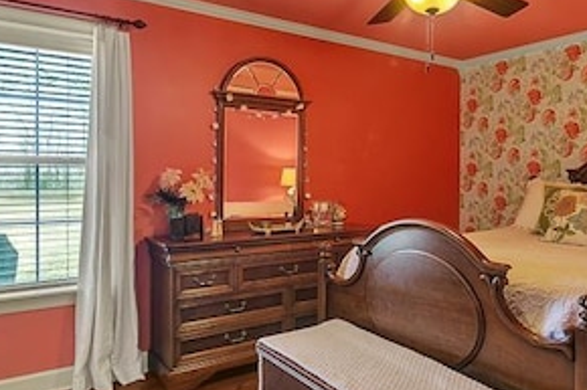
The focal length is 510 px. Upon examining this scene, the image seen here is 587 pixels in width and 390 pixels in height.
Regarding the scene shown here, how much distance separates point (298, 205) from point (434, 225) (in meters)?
1.95

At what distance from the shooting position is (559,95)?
4.03 m

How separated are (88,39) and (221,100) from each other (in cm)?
90

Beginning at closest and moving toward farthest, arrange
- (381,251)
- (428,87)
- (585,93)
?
1. (381,251)
2. (585,93)
3. (428,87)

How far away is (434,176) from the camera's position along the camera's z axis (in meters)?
4.91

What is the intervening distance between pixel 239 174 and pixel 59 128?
3.82 ft

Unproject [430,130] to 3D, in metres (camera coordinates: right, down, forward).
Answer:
(1.37, -0.64, 4.84)

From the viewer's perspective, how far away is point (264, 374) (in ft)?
8.48

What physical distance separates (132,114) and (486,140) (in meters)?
3.21

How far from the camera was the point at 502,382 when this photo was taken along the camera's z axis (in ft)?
6.44

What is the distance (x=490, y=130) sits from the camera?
185 inches

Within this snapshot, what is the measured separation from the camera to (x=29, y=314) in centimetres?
326

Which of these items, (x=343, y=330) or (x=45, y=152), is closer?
(x=343, y=330)

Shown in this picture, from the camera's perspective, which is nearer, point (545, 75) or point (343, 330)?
point (343, 330)

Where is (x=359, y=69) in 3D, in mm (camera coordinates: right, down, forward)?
(604, -1104, 4366)

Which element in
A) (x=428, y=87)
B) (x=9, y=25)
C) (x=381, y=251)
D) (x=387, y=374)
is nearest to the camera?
(x=387, y=374)

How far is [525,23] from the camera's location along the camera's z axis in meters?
3.64

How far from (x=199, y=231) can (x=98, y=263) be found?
601mm

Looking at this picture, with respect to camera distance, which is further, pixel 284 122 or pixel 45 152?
pixel 284 122

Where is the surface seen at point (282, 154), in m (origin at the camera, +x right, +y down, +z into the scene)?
(-0.05, -0.32, 3.97)

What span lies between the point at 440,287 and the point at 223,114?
84.0 inches

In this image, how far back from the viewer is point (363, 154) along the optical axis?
4439mm

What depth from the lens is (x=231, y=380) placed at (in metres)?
3.43
